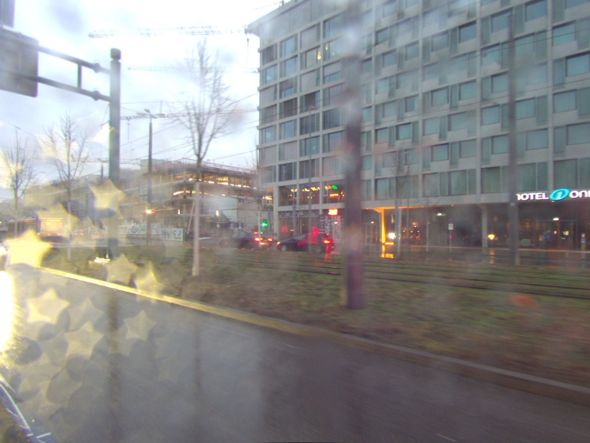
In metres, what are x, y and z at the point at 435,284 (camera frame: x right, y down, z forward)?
(3.35, 1.46, 8.69)

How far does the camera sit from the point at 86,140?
1682 cm

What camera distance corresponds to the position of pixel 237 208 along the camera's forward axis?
246 feet

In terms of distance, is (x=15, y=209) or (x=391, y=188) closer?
(x=15, y=209)

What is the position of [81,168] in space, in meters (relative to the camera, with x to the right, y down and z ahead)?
(-9.81, -2.36, 17.21)

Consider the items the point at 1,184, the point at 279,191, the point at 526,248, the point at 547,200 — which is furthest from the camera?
the point at 279,191

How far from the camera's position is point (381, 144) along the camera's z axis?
4169cm

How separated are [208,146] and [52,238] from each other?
149 feet

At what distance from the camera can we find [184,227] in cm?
6192

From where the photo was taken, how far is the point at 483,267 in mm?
13279

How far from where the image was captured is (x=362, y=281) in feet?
30.6

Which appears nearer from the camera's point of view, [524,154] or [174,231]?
[524,154]

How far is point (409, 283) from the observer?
869cm

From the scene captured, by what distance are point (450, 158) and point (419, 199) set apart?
4.99 metres

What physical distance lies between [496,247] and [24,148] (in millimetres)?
38893

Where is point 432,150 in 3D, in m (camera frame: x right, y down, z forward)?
(14.29, -7.21, 37.81)

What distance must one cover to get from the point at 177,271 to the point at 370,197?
32608 millimetres

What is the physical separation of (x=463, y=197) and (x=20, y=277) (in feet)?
113

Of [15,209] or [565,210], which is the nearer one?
[15,209]

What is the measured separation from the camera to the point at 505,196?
32747mm

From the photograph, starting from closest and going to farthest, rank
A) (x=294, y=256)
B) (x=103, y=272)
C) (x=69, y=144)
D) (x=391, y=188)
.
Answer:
(x=103, y=272)
(x=69, y=144)
(x=294, y=256)
(x=391, y=188)

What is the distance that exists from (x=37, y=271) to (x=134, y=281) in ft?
20.6

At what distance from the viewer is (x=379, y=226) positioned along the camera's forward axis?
4349 centimetres
